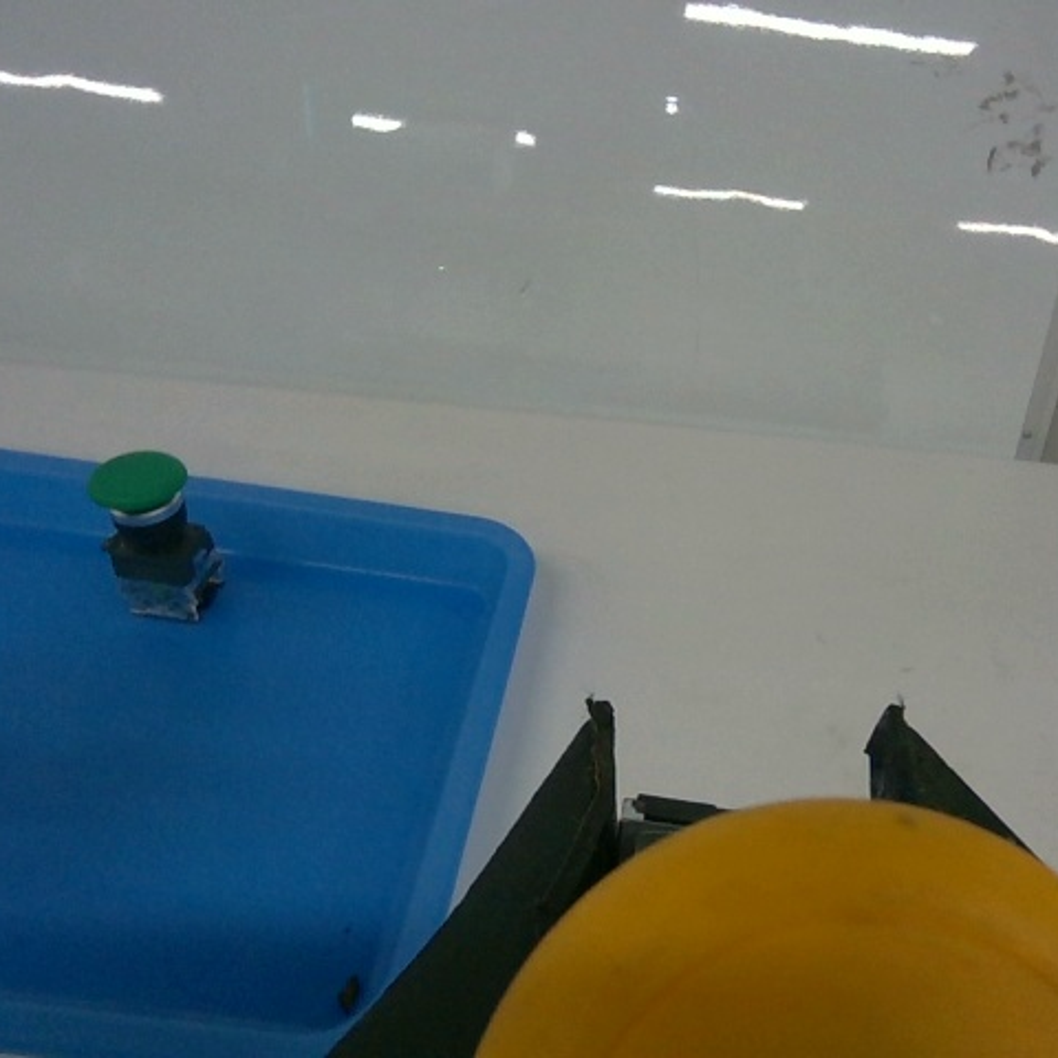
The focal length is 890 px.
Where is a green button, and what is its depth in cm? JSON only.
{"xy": [133, 483], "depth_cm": 36.9}
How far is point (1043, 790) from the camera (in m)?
0.412
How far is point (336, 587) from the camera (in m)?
0.440
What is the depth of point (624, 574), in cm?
48.0
